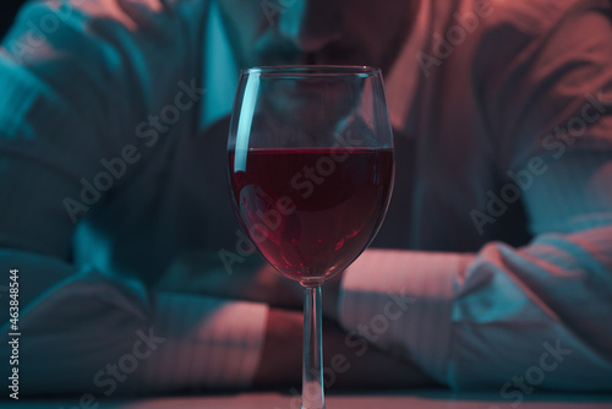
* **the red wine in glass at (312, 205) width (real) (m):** 0.072
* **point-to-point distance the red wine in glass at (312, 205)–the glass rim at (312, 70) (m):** 0.063
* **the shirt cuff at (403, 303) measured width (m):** 0.073
